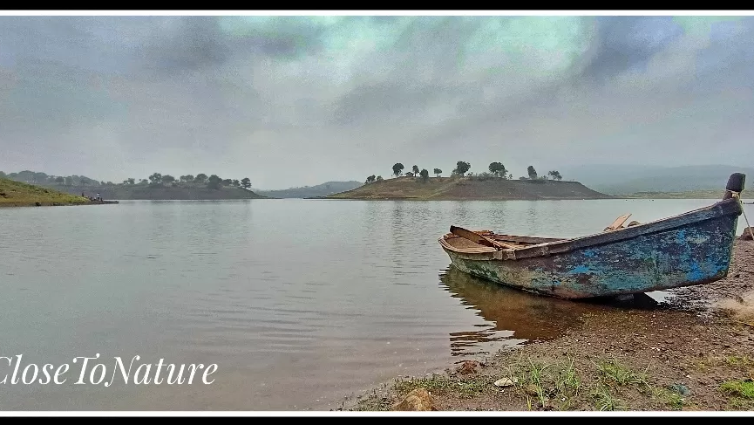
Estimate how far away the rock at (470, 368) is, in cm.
523.4
